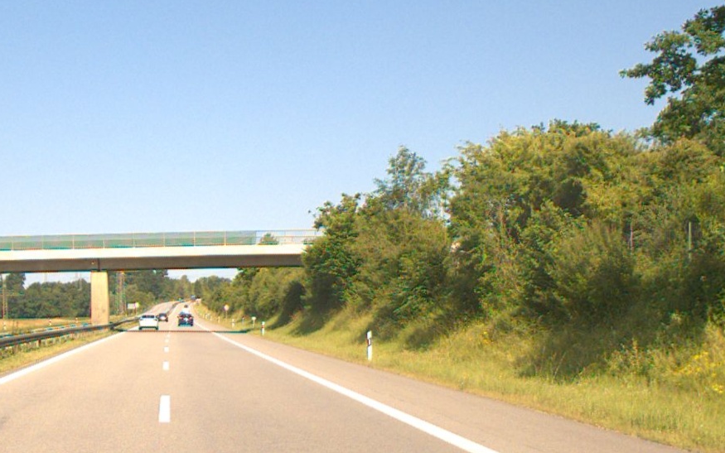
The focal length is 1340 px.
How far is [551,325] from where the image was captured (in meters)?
39.4

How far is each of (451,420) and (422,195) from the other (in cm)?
4255

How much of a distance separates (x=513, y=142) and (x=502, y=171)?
1120mm

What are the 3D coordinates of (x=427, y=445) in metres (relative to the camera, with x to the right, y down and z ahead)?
(0.76, 2.43, 15.60)

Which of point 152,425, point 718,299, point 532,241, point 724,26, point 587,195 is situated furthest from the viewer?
point 587,195

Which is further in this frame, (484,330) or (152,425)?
(484,330)

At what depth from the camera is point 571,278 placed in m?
38.4

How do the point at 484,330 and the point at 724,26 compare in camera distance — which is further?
the point at 484,330

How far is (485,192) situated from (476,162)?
564cm

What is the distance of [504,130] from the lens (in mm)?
56259

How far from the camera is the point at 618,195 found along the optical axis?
46.5m

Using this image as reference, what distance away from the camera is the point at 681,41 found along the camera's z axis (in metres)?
26.2

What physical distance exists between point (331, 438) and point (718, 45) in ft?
45.3

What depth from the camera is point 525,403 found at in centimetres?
2359

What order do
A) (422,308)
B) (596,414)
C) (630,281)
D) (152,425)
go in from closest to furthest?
(152,425)
(596,414)
(630,281)
(422,308)

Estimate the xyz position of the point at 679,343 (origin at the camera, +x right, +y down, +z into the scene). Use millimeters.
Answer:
(6856, 2440, 29910)

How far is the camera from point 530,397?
952 inches

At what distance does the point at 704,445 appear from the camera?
16239 mm

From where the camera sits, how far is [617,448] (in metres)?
15.6

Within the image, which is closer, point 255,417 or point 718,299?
point 255,417

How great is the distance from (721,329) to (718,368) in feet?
9.35

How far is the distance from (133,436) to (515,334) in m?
23.9

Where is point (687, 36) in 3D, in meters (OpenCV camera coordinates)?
(6.14, -3.42, 26.56)
